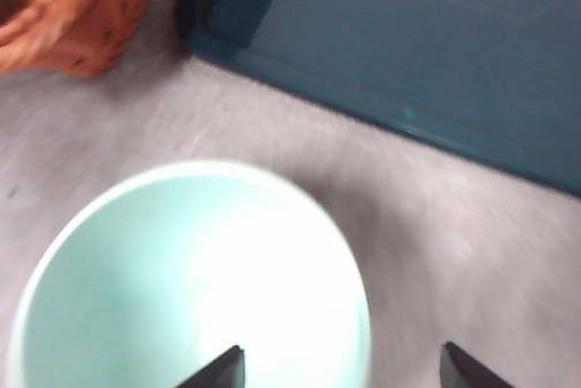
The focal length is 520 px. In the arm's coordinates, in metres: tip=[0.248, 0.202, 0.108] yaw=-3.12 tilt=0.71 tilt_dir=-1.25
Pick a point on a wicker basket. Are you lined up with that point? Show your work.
Wicker basket: at (75, 26)
Where the gripper would land if lowered straight down: (396, 376)
Offset right in the picture ≈ -0.123 m
Offset up in the picture ≈ 0.138 m
Picture right, in the arm's axes = (cos(yaw), sin(yaw)) = (cos(-3.12), sin(-3.12)) = (-1.000, -0.022)
Picture up, in the arm's axes = (-sin(yaw), cos(yaw)) = (0.022, -1.000)
Move = offset right * picture right + offset up * picture up = -0.123 * (-1.000, -0.022) + 0.138 * (0.022, -1.000) = (0.126, -0.135) m
Goal = tip + move = (0.248, 0.202) + (0.126, -0.135) = (0.374, 0.067) m
Distance to move = sqrt(0.126^2 + (-0.135)^2) = 0.185 m
Lined up (within 0.02 m)? 0.185 >= 0.02, so no
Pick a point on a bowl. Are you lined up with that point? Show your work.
Bowl: at (197, 260)
Where the gripper would land if lowered straight down: (396, 376)
Offset right in the picture ≈ -0.083 m
Offset up in the picture ≈ 0.048 m
Picture right, in the arm's axes = (cos(yaw), sin(yaw)) = (cos(-3.12), sin(-3.12)) = (-1.000, -0.022)
Picture up, in the arm's axes = (-sin(yaw), cos(yaw)) = (0.022, -1.000)
Move = offset right * picture right + offset up * picture up = -0.083 * (-1.000, -0.022) + 0.048 * (0.022, -1.000) = (0.084, -0.046) m
Goal = tip + move = (0.248, 0.202) + (0.084, -0.046) = (0.332, 0.156) m
Distance to move = sqrt(0.084^2 + (-0.046)^2) = 0.096 m
Lined up (within 0.02 m)? 0.096 >= 0.02, so no
